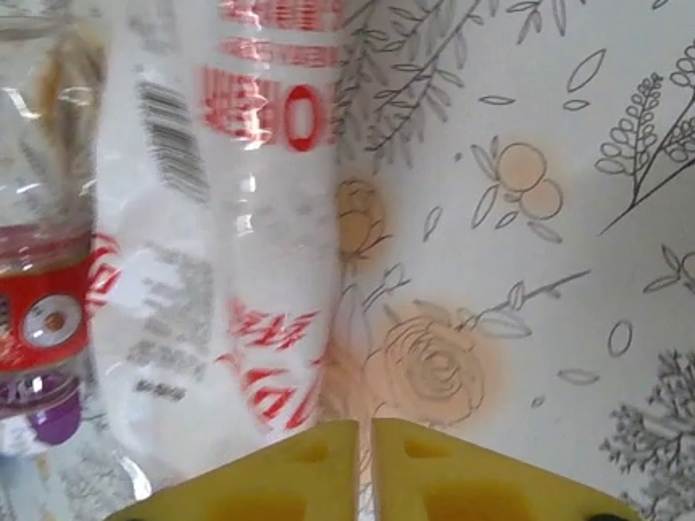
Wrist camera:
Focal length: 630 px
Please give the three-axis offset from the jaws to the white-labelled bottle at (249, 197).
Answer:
Left 22 millimetres, up 21 millimetres, forward 45 millimetres.
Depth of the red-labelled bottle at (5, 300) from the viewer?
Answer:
Approx. 187 millimetres.
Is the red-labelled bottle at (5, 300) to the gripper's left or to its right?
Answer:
Left.
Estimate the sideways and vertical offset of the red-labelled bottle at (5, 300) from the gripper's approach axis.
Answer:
Left 106 millimetres, down 32 millimetres.
